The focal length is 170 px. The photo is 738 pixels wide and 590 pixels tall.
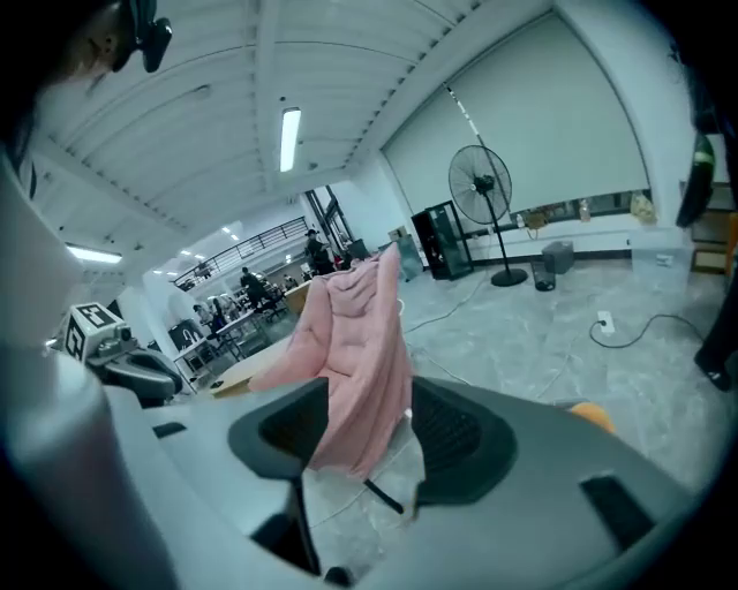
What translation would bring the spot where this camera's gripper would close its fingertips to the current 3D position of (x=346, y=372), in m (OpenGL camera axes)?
(-0.100, -0.332, -0.664)

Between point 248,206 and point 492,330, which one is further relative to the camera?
point 248,206

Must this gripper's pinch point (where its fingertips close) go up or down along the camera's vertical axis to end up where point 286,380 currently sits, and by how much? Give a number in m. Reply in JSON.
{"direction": "down", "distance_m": 0.359}

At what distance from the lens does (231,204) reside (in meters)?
2.669

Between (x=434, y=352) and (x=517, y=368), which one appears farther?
(x=434, y=352)

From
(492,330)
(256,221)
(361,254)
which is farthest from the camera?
(256,221)

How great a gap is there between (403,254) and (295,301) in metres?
2.215

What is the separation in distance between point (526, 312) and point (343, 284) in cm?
138.7

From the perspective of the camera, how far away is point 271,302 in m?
3.853

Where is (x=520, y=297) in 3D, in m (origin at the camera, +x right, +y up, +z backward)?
(1.354, -0.058, -1.259)

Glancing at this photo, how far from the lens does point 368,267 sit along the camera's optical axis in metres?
0.752

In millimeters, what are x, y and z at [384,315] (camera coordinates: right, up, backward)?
(46, -72, -519)

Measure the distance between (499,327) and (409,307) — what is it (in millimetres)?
1187

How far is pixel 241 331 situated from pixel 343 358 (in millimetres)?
3191

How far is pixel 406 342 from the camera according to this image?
1.526m

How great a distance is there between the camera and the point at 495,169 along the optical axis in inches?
46.66

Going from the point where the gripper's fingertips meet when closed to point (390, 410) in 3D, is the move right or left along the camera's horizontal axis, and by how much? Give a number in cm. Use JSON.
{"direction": "right", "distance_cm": 7.7}

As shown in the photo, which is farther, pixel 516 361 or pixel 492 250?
pixel 492 250

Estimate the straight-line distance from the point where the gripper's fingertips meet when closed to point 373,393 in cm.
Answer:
38.7

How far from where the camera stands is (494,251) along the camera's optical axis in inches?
81.52

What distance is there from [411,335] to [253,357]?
1531 millimetres

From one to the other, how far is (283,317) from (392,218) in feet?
10.788

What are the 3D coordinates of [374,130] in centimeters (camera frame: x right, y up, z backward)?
(8.9, 288.2, -244.1)

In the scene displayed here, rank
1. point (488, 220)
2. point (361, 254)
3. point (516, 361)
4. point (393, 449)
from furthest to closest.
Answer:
point (361, 254) > point (488, 220) > point (516, 361) > point (393, 449)

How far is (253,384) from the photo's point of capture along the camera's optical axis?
2.131 ft

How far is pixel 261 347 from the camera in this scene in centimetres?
301.0

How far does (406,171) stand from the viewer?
107.95 inches
